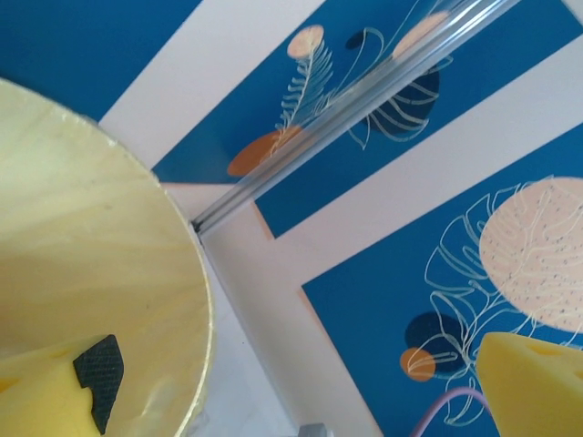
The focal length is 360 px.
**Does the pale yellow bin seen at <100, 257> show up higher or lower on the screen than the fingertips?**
Higher

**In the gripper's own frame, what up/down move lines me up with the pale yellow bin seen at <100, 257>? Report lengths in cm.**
Down 9.7 cm

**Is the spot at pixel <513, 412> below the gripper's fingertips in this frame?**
Yes

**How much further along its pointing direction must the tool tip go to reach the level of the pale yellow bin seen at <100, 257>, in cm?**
Around 20.0 cm

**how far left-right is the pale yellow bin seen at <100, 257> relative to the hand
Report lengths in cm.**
Left 17.4 cm

